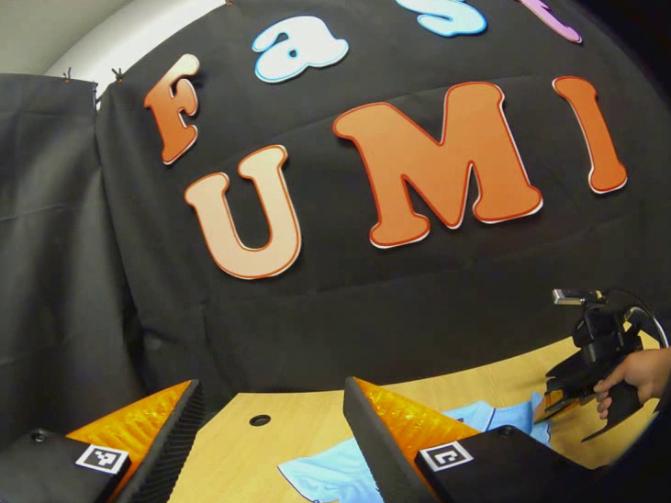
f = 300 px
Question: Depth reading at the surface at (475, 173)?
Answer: Roughly 52.4 cm.

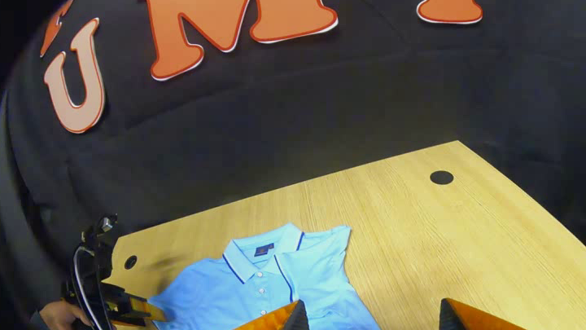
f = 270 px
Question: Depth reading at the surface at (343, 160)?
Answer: Roughly 60.2 cm.

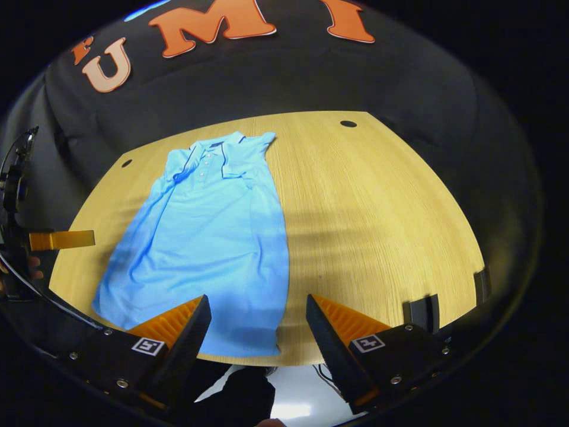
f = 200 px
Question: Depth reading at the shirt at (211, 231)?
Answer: Roughly 28.0 cm.

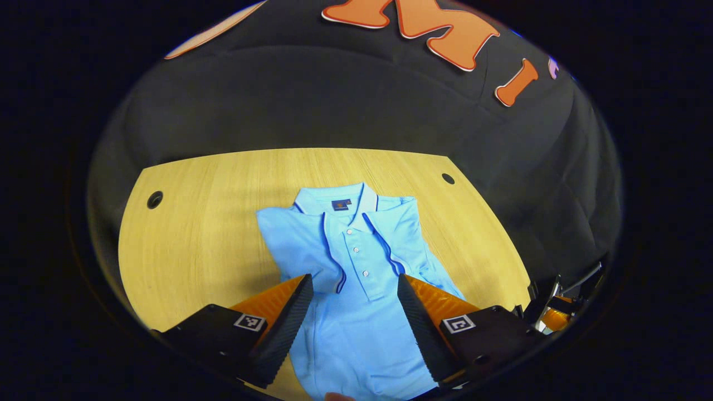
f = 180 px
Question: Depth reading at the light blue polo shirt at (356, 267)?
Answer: Roughly 27.3 cm.

